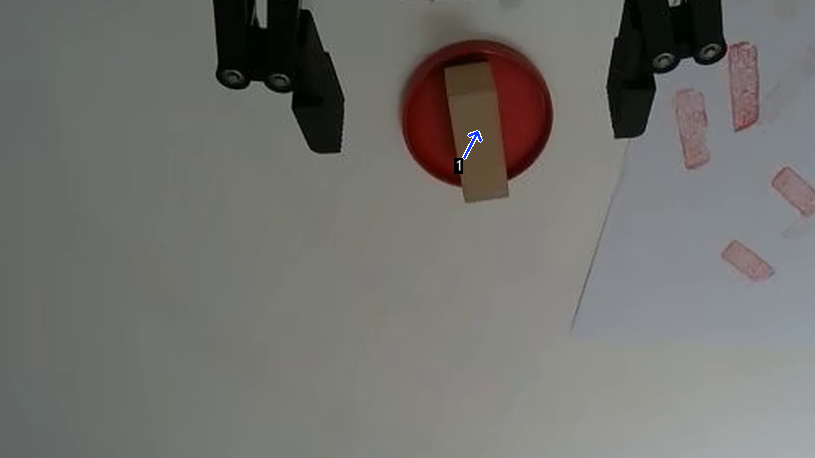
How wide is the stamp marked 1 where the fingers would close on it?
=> About 1.7 centimeters.
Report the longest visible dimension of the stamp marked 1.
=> close to 5.3 centimeters
